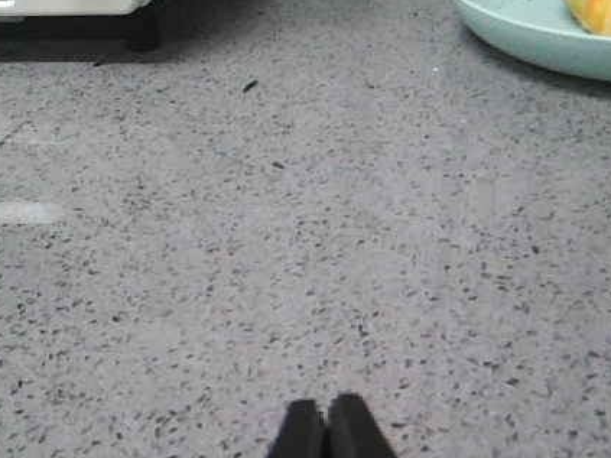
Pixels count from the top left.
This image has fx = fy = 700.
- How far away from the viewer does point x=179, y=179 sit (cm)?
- Approximately 27.1 cm
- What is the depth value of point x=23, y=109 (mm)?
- Approximately 335 mm
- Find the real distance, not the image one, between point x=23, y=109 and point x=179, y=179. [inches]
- Approximately 4.3 in
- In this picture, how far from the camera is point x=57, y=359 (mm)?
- Approximately 199 mm
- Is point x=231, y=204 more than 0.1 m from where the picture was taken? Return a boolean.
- True
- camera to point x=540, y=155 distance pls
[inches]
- Approximately 10.1 in
